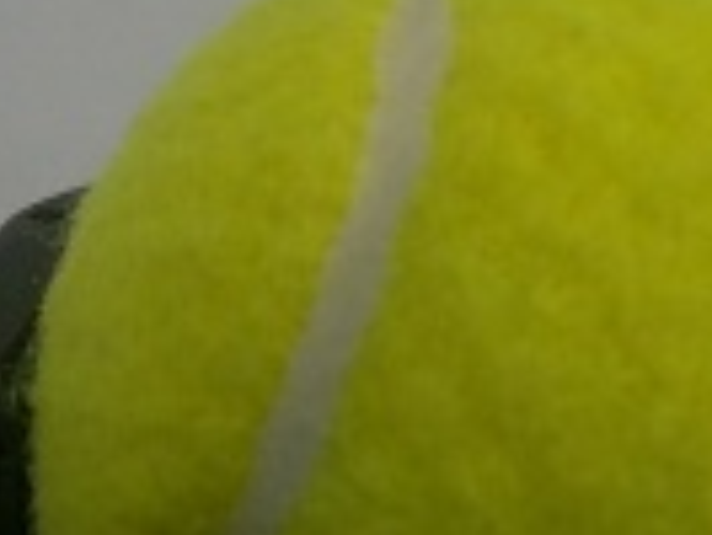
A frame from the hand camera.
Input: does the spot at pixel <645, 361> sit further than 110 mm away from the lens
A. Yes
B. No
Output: B.
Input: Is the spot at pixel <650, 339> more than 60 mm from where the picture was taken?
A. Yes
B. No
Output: B.
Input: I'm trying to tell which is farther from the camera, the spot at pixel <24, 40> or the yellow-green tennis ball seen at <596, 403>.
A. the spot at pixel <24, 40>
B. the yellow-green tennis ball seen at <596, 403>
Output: A.
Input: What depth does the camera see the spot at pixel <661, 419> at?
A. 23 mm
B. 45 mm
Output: B.
